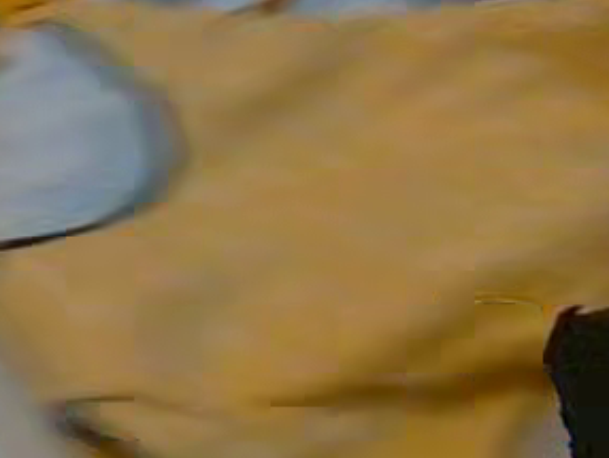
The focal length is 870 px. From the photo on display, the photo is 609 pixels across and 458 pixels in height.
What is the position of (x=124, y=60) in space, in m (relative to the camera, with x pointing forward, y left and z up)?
(0.365, 0.077, 0.071)

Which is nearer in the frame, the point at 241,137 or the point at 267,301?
the point at 267,301

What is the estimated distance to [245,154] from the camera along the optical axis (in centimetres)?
33.7

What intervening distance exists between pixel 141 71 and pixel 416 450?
0.203 metres

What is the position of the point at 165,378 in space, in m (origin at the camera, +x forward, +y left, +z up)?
(0.253, 0.041, -0.045)

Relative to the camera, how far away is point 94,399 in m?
0.256

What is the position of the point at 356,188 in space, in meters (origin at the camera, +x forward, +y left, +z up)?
(0.309, -0.018, 0.014)

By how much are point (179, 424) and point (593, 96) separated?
7.64 inches

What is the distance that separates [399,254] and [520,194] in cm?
4.3

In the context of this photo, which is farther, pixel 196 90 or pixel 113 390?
pixel 196 90

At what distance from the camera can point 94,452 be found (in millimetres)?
277

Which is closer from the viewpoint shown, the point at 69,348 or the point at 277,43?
the point at 69,348

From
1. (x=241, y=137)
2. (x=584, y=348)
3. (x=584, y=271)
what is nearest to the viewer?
(x=584, y=348)

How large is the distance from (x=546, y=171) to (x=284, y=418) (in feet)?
0.386

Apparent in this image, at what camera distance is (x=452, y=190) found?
29.4 cm

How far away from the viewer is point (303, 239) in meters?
0.289

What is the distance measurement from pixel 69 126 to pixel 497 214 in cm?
16.9

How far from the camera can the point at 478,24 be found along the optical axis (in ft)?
1.254

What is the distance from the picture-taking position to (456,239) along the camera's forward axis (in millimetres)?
270

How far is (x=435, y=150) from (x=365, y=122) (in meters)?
0.038

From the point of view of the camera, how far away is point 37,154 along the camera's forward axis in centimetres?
33.0

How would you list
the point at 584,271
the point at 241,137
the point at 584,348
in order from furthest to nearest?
the point at 241,137
the point at 584,271
the point at 584,348

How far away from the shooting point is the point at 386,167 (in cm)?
31.7
